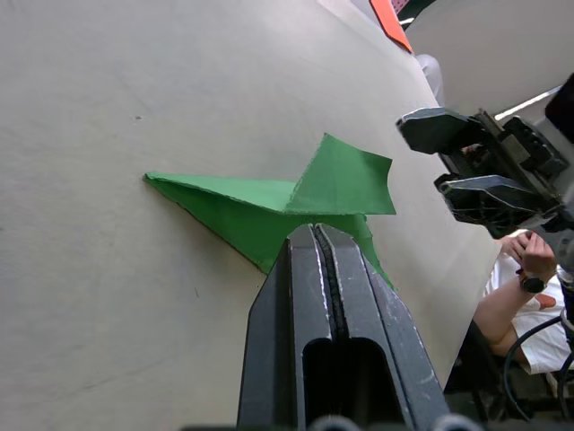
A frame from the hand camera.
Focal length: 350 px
Query: Is it the case that the surface at [455, 127] is closer to the camera than the surface at [24, 281]?
Result: No.
Query: How far does the camera sit from the surface at [404, 313]? [millimeters] Number only.
Result: 65
Query: State how much farther from the camera the surface at [362, 114] is than the surface at [477, 163]. [millimeters] Number only.
Result: 90
